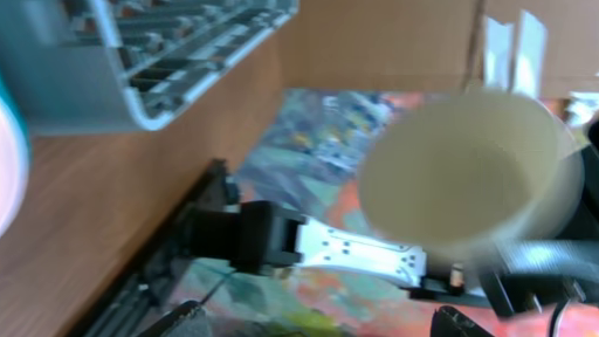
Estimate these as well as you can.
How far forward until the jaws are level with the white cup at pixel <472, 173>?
approx. 0.093 m

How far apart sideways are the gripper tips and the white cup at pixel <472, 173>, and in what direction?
right 0.072 m

